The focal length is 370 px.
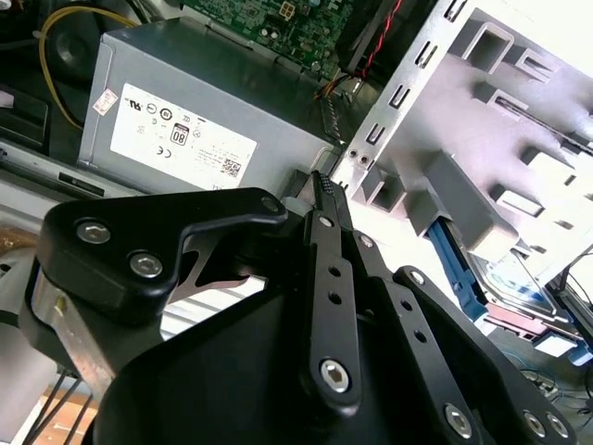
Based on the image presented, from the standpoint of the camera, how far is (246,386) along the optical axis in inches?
2.45

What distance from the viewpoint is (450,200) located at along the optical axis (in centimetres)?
32.0

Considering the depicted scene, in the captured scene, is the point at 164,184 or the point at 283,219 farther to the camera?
the point at 164,184

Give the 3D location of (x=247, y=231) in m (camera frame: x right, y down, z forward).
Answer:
(-0.014, 0.003, 0.106)

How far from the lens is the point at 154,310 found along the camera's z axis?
71 millimetres

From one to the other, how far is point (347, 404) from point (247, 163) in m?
0.175

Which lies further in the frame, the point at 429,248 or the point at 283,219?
the point at 429,248

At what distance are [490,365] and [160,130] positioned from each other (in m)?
0.193

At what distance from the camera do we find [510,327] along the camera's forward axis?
0.293 meters

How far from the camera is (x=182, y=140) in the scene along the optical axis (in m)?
0.211

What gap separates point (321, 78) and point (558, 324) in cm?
29.0

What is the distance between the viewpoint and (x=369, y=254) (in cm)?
11.6

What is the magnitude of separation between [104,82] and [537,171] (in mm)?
390

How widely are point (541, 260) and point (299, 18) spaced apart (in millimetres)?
402

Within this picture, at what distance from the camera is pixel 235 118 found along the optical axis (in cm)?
20.4

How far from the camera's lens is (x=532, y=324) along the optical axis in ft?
0.952

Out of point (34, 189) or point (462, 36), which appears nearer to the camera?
point (34, 189)

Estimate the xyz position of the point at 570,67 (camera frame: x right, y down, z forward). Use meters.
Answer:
(0.245, -0.137, 0.324)

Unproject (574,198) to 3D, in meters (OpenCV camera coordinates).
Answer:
(0.310, -0.024, 0.403)

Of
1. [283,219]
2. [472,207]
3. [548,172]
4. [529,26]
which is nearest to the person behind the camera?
[283,219]

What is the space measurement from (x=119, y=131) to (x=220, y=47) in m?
0.115

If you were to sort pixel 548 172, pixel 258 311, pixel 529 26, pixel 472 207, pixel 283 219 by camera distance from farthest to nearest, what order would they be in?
1. pixel 548 172
2. pixel 529 26
3. pixel 472 207
4. pixel 283 219
5. pixel 258 311

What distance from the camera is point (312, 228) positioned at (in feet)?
0.371
